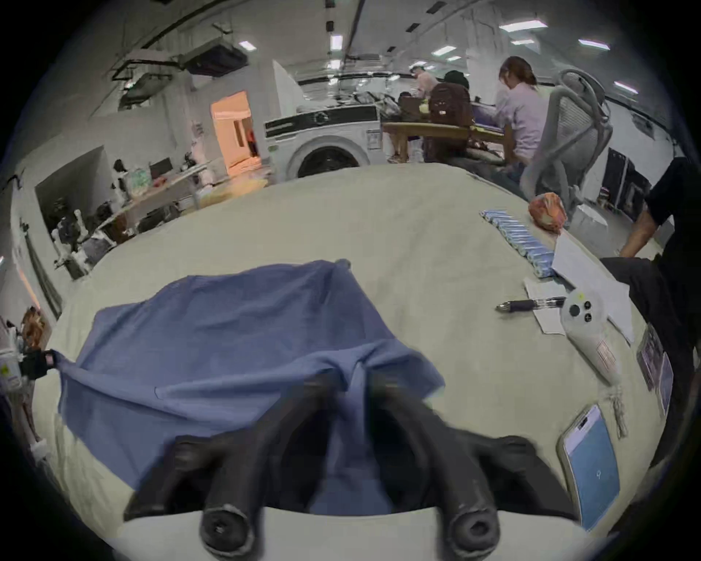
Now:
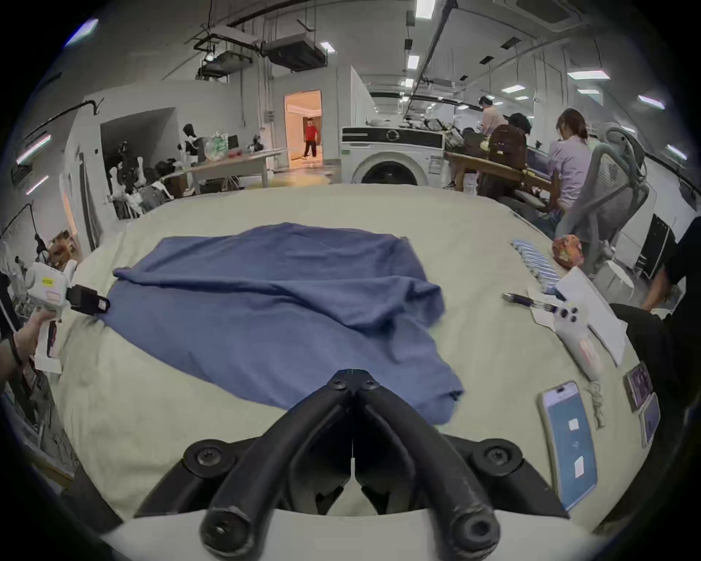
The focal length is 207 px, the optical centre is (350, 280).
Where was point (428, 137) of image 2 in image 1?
[360, 112]
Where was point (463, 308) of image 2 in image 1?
[447, 351]
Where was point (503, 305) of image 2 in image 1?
[500, 322]
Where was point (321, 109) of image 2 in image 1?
[249, 109]
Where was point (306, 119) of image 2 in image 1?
[237, 122]
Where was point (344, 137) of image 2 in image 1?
[268, 133]
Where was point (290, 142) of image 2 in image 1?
[224, 150]
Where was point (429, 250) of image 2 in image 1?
[384, 258]
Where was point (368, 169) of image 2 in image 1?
[301, 160]
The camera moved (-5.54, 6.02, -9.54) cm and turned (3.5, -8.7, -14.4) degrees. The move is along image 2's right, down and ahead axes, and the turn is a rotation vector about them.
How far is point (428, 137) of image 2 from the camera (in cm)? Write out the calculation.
Match in image 1: (360, 112)
Lens distortion: too large to triangulate
Estimated depth ≈ 91.3 cm
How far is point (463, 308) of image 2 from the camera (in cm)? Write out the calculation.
Match in image 1: (447, 351)
Lens distortion: too large to triangulate
Estimated depth ≈ 24.5 cm
